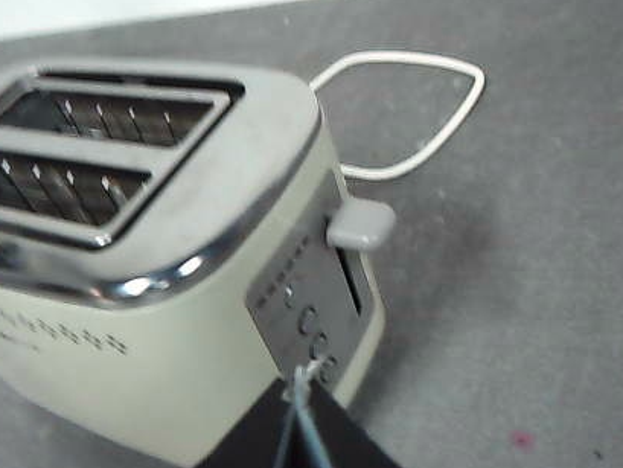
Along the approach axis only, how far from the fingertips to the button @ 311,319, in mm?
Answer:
Close to 181 mm.
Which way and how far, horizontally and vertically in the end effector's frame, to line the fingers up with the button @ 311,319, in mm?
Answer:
Move 3 mm to the right and 75 mm down.
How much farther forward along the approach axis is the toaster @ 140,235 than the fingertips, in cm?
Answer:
Roughly 14.6 cm ahead of the tips.
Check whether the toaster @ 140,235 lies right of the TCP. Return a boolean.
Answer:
False
